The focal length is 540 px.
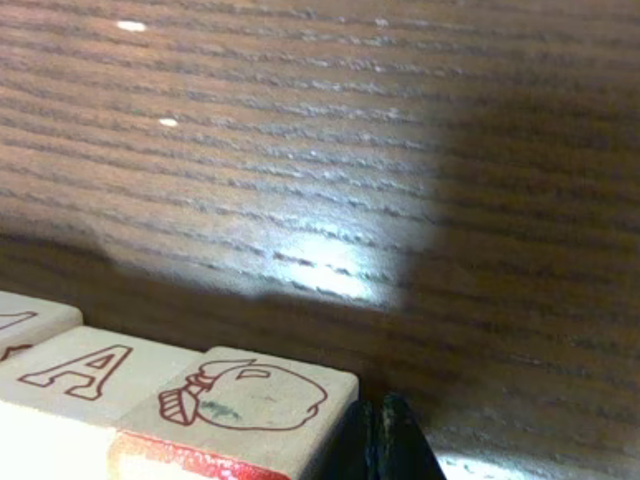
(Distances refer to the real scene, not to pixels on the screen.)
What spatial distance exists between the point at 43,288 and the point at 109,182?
3.0 centimetres

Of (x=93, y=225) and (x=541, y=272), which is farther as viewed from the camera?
(x=93, y=225)

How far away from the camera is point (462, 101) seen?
0.081 metres

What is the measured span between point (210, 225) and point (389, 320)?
3.7 cm

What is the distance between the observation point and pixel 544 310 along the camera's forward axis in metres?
0.082

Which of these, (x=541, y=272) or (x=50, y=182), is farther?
(x=50, y=182)

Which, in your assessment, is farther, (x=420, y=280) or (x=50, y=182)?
(x=50, y=182)

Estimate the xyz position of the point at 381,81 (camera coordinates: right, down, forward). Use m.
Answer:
(0.010, -0.025, 0.084)

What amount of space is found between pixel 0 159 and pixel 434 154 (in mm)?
88

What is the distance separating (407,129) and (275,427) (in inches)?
1.96

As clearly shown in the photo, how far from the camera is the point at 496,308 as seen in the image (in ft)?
0.279

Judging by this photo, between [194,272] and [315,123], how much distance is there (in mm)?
37

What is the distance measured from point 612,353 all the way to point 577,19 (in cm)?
5.0

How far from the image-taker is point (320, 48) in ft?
0.284

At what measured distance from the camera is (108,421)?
0.264 feet

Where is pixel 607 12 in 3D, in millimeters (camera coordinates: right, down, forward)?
(40, -32, 71)

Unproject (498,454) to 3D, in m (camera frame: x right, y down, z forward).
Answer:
(0.031, 0.037, 0.090)

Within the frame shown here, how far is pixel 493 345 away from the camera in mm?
86

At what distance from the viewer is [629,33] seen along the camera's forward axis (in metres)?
0.071

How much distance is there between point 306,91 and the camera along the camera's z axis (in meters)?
0.089

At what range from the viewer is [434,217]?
8.7cm
